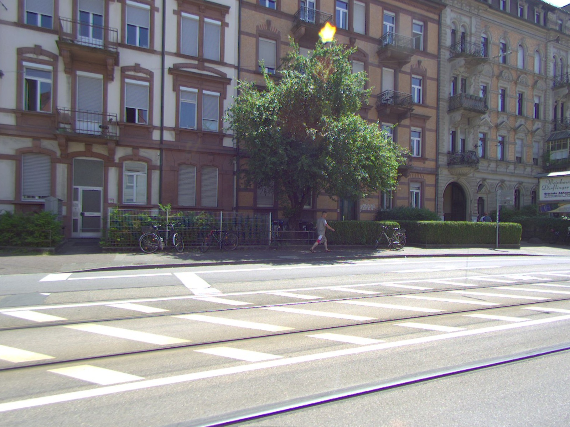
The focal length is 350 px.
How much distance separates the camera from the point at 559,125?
32.2 metres

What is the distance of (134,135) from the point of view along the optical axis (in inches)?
654

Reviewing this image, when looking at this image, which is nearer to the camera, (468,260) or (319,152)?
(468,260)

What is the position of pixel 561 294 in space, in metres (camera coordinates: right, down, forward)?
(5.67, 1.61, 7.45)

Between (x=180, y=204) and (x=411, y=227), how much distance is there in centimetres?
1200

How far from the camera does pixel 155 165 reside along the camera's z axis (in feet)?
56.0

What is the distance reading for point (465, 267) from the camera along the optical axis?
36.1ft

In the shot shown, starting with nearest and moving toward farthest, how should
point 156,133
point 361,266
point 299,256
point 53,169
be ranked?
point 361,266 < point 299,256 < point 53,169 < point 156,133

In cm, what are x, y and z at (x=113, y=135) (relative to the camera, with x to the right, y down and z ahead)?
(-762, -333, 1523)

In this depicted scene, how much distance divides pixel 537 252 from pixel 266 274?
1443 centimetres

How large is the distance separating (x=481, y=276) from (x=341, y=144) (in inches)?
272

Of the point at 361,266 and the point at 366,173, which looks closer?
the point at 361,266

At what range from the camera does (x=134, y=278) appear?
26.9 ft

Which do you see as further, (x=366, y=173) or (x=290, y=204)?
(x=290, y=204)

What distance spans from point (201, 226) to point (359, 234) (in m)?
7.24

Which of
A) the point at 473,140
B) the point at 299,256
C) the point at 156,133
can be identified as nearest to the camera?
the point at 299,256

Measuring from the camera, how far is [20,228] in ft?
38.5

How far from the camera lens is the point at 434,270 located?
1017 centimetres

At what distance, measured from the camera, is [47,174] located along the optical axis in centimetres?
1521

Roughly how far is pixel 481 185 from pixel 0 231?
29740 millimetres

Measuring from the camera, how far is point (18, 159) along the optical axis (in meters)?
14.7

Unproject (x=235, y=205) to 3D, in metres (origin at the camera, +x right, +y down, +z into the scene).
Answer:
(-2.67, -0.43, 18.85)

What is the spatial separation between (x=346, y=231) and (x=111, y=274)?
10315mm
